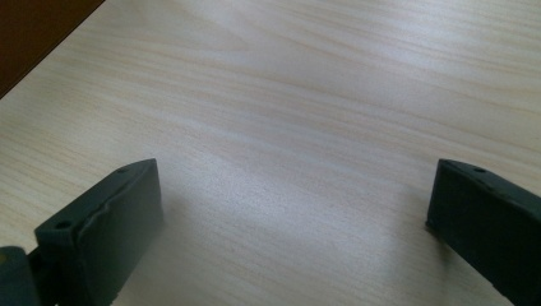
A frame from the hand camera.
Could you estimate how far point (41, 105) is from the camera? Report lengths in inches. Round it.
The camera is 5 inches from point (41, 105).
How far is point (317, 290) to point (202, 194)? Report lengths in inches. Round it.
Best guess: 2 inches.
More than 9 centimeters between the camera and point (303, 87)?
yes
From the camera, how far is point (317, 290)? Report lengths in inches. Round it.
Estimated at 4 inches.
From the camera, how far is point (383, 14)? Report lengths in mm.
I'd estimate 145 millimeters.
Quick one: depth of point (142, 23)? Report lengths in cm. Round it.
Roughly 14 centimeters.
